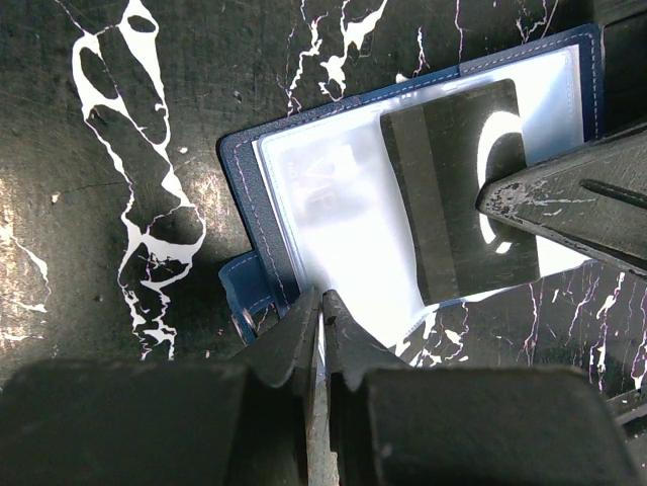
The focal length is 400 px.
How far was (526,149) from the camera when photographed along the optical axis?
0.526ft

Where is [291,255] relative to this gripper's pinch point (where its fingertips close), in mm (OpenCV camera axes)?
(-10, -16, -3)

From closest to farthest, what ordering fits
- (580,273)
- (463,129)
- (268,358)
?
(268,358)
(463,129)
(580,273)

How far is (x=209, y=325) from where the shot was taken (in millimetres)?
142

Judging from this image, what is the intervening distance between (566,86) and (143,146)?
0.16 m

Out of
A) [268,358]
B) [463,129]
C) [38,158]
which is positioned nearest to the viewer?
[268,358]

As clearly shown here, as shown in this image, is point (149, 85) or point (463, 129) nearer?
point (149, 85)

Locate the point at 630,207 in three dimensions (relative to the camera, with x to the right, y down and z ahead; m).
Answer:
(0.109, -0.014, 0.139)

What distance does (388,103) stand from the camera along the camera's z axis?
15.0 centimetres

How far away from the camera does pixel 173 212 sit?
130 mm

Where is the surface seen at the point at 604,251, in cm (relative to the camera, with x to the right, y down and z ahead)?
(10.3, 0.2, 14.4)

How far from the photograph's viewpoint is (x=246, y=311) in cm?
14.4

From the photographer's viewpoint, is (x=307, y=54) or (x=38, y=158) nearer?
(x=38, y=158)

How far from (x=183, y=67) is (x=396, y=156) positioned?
8.2 centimetres

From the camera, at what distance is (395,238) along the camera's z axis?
0.16 meters

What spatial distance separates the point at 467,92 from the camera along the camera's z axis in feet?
0.49

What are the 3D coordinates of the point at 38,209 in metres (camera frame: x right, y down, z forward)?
(-0.083, -0.011, 0.113)

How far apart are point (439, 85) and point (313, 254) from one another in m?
0.08

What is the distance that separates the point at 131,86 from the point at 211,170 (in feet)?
0.11

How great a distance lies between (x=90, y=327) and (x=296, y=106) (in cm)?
10.1

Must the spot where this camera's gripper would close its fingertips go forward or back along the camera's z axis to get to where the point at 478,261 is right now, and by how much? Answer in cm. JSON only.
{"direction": "forward", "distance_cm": 1.9}

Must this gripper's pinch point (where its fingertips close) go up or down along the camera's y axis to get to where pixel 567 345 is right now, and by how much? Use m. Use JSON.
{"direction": "down", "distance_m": 0.045}

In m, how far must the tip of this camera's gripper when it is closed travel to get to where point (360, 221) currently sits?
0.03

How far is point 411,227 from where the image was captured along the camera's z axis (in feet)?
0.53

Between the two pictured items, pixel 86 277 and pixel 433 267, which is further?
pixel 433 267

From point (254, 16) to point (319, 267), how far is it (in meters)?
0.09

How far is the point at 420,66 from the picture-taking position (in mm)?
164
